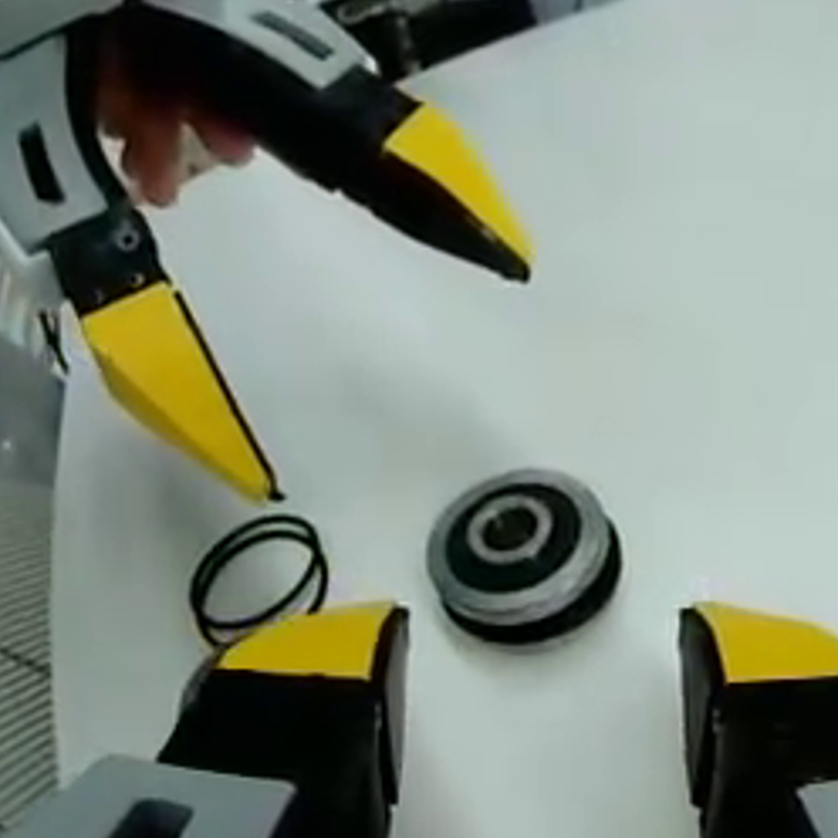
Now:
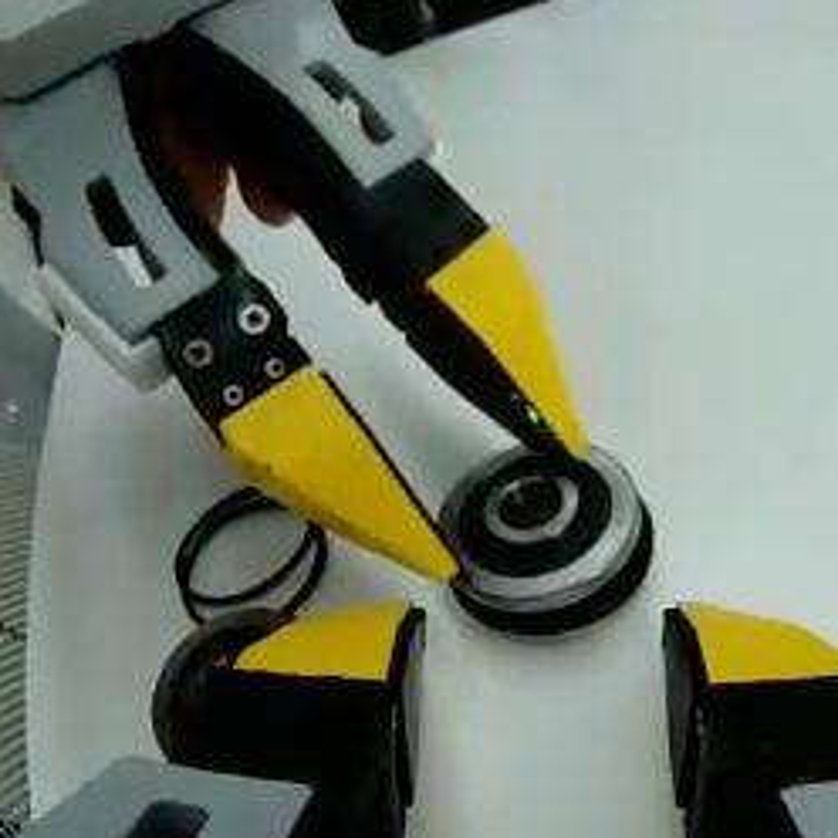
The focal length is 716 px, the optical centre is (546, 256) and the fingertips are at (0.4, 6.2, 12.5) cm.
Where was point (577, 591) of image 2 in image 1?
[552, 604]
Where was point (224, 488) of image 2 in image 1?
[231, 517]
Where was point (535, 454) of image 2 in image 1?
[513, 483]
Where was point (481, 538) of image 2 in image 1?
[465, 559]
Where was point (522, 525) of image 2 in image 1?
[501, 547]
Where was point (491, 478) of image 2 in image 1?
[473, 505]
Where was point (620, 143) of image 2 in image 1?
[593, 175]
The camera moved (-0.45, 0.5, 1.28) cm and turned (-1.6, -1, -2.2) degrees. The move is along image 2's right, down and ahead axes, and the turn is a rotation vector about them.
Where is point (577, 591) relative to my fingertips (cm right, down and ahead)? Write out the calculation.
Same point in image 1: (552, 604)
Lens distortion: too large to triangulate
Depth by eye ≈ 12.1 cm
Right of the camera ≈ 0.6 cm
Down from the camera ≈ 6.1 cm
From the fingertips = (right, down, depth) − fingertips = (0.6, 6.1, 12.1) − (0.4, 6.2, 12.5) = (0.2, -0.1, -0.4) cm
Would closing now pinch that exact spot? yes
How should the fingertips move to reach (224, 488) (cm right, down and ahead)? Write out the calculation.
Same point in image 1: (231, 517)
Lens distortion: too large to triangulate
Depth by eye ≈ 18.6 cm
Right of the camera ≈ -9.4 cm
Down from the camera ≈ 6.7 cm
From the fingertips = (right, down, depth) − fingertips = (-9.4, 6.7, 18.6) − (0.4, 6.2, 12.5) = (-9.8, 0.5, 6.1) cm
Would closing now pinch that exact spot? no
